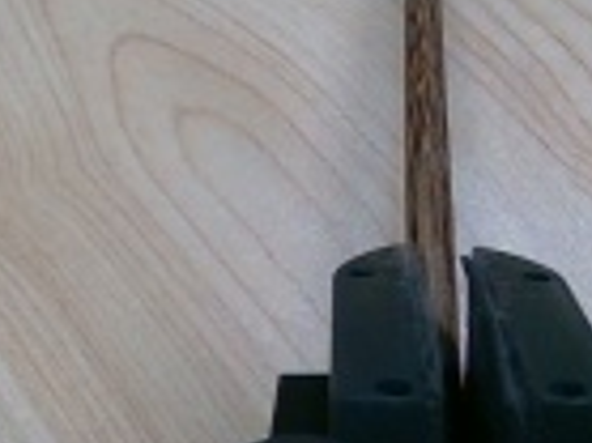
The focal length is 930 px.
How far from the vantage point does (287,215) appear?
0.494 ft

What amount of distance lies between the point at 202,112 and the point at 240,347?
0.046 metres

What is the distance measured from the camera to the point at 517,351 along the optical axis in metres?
0.082

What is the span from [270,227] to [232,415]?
0.033m

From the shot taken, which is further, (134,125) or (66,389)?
(134,125)

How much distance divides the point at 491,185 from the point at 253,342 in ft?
0.158

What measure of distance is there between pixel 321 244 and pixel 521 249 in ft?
0.104

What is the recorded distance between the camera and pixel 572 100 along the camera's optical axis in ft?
0.535

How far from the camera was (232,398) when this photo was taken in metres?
0.132

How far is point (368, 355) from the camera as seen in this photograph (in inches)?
3.31

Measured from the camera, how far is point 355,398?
7.7 centimetres

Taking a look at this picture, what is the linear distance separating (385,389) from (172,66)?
105mm

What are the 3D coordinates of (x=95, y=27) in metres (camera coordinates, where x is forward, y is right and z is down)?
(0.177, -0.036, -0.035)

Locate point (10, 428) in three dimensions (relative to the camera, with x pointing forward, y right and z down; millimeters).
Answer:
(131, -40, 29)

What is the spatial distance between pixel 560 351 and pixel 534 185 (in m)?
0.075

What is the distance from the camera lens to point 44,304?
0.142 m

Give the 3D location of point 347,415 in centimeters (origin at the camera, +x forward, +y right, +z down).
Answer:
(7.7, 0.4, 1.6)

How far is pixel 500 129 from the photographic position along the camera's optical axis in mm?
160

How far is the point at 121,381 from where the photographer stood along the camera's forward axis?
0.135m
